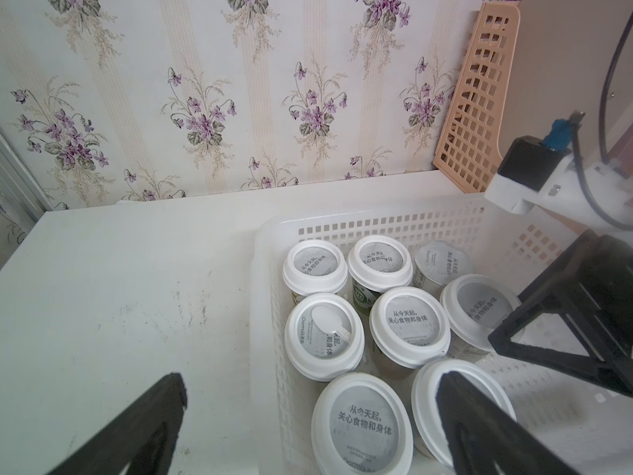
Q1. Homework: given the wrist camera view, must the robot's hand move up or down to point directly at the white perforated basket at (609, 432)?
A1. down

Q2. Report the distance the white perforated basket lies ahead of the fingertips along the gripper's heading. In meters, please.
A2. 0.08 meters

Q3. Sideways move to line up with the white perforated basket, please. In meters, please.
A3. 0.28 meters to the right

